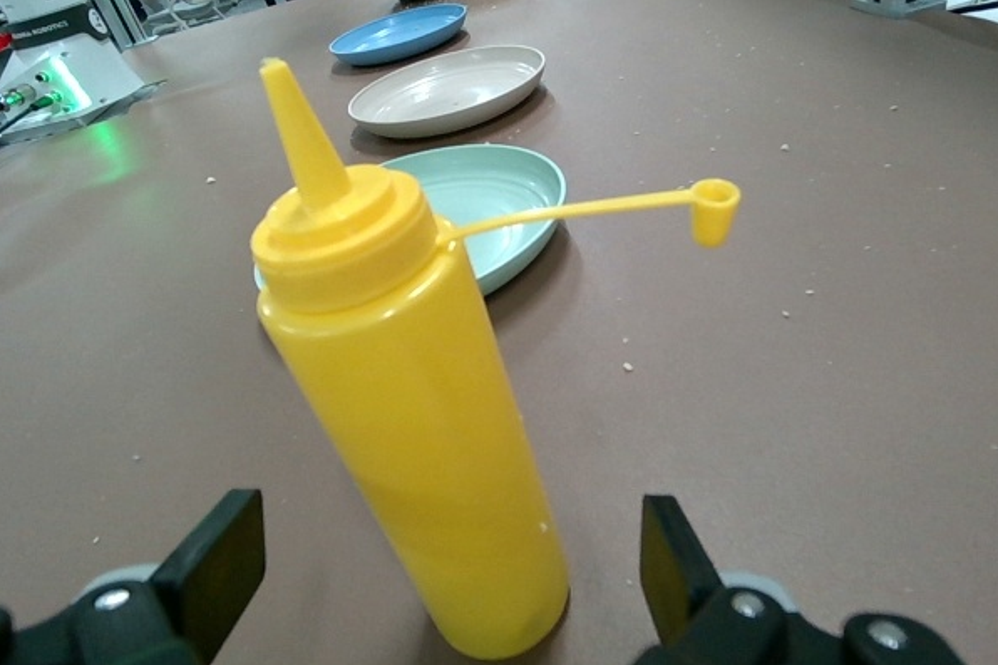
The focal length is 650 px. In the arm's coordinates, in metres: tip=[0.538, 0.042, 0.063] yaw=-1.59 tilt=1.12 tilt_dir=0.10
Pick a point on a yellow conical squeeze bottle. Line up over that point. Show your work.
Yellow conical squeeze bottle: at (372, 310)
Where the gripper would land: (459, 506)
Gap right in the image ≈ 0.001 m
Gap up in the image ≈ -0.002 m
Image right, in the arm's axes = (cos(yaw), sin(yaw)) = (cos(-1.59), sin(-1.59)) = (-0.019, -1.000)
Image up, in the arm's axes = (-sin(yaw), cos(yaw)) = (1.000, -0.019)
Move = gap right * image right + gap up * image up = 0.001 * (-0.019, -1.000) + (-0.002) * (1.000, -0.019) = (-0.002, -0.001) m
New position = tip + move = (0.538, 0.042) + (-0.002, -0.001) = (0.536, 0.041) m
Length of the move = sqrt((-0.002)^2 + (-0.001)^2) = 0.002 m
Already lined up (within 0.02 m)? 0.002 < 0.02, so yes
